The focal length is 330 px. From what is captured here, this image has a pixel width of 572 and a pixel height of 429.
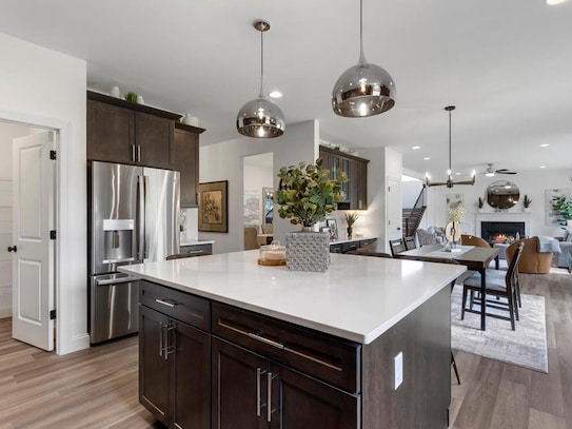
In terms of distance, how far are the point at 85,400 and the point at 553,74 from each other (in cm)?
479

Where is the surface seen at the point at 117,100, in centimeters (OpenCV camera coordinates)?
(-168, -113, 331)

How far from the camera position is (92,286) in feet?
10.2

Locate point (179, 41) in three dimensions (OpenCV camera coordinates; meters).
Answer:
(-0.84, -1.38, 2.63)

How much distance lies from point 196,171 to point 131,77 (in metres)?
1.41

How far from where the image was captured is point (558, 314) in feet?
13.1

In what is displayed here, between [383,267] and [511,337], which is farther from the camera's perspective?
[511,337]

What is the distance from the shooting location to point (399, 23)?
91.3 inches

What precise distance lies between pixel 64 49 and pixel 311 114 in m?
2.72

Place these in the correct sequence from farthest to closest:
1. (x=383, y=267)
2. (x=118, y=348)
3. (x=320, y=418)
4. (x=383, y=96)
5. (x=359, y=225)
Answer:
(x=359, y=225)
(x=118, y=348)
(x=383, y=267)
(x=383, y=96)
(x=320, y=418)

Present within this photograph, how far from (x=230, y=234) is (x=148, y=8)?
13.3 ft

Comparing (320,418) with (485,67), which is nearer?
(320,418)

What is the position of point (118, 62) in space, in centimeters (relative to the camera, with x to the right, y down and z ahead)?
(-152, -138, 302)

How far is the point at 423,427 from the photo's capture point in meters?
1.50

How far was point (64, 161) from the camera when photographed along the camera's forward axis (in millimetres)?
2973

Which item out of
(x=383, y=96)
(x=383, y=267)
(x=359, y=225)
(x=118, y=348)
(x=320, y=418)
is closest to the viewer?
(x=320, y=418)

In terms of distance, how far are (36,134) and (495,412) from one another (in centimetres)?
438

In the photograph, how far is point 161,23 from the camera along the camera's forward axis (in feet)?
7.86

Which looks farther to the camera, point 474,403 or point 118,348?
point 118,348

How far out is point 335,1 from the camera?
2.10 meters

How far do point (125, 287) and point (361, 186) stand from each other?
4583mm

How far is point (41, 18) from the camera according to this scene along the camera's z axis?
240 centimetres

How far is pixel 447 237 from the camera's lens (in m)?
4.23
